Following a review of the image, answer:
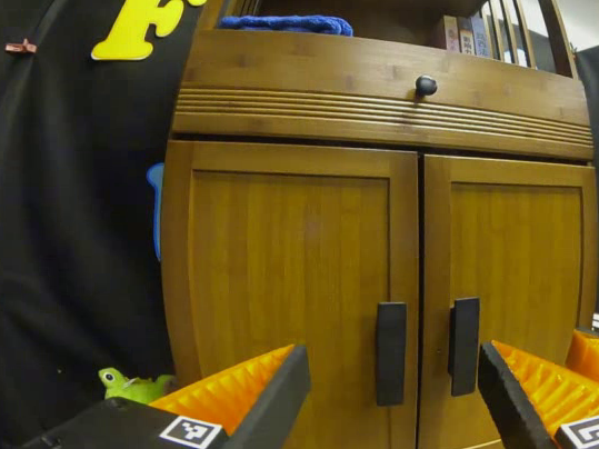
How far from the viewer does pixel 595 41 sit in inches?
55.24

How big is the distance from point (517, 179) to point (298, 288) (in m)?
0.30

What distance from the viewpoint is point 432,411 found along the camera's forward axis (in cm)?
37.9

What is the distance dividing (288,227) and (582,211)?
15.62 inches

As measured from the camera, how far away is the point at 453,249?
37.9cm

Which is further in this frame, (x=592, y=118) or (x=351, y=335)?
(x=592, y=118)

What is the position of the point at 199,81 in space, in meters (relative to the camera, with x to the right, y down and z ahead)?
(-0.125, -0.180, 0.374)

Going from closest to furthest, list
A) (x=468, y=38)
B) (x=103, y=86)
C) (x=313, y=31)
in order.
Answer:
(x=313, y=31) → (x=468, y=38) → (x=103, y=86)

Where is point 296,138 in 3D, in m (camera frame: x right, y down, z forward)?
(-0.006, -0.104, 0.375)

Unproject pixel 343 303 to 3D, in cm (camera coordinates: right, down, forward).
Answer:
(4.5, 9.8, 37.6)

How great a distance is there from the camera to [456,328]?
0.35 m

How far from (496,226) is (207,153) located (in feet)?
1.14

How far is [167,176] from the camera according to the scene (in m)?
0.36

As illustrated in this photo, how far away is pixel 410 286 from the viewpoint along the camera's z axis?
37.6 cm

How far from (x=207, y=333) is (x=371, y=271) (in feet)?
0.65

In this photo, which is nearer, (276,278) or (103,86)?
(276,278)

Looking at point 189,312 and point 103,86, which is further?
point 103,86

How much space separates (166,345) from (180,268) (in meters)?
0.56

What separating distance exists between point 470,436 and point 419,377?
157 millimetres

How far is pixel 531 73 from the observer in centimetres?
37.8

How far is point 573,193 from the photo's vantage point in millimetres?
377

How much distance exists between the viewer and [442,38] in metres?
0.63

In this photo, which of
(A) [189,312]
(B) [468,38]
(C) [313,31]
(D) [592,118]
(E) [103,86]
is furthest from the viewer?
(D) [592,118]
